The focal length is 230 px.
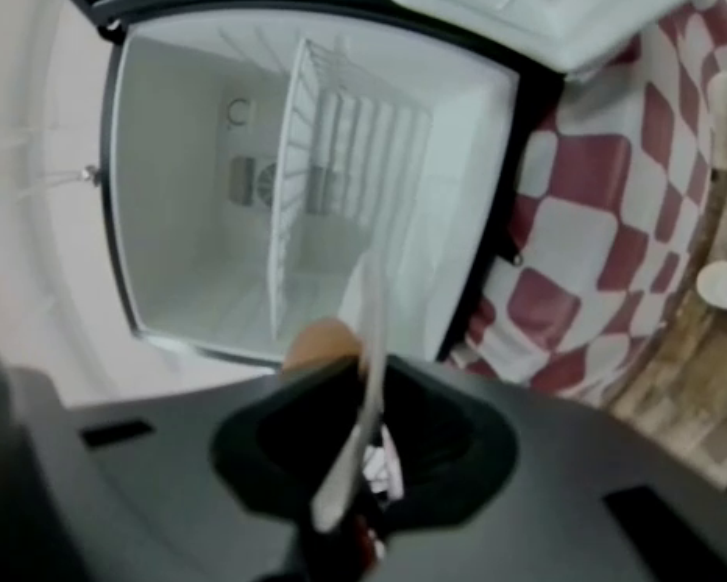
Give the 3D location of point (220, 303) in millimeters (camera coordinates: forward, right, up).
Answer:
(338, -221, -26)

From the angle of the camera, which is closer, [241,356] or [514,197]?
[514,197]

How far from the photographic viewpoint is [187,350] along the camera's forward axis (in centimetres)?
27.7

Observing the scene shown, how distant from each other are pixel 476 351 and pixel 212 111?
53.6 cm

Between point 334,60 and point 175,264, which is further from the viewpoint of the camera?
point 175,264

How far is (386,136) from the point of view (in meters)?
0.339

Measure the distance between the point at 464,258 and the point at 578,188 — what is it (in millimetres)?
136

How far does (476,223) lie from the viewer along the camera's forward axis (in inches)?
9.05

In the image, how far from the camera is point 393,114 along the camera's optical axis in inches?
12.56

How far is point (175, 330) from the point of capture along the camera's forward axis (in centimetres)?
27.3

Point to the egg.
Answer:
(320, 344)

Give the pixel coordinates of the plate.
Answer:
[370, 334]

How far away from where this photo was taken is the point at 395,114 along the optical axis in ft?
1.047

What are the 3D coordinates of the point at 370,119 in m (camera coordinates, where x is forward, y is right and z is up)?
(0.322, 0.012, 0.281)

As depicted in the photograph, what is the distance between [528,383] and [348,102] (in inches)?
18.11

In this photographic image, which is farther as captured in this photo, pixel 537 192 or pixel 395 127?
pixel 395 127

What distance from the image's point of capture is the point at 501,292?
254mm

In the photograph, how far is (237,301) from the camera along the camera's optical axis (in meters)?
0.352

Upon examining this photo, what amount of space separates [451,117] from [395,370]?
1.075 ft
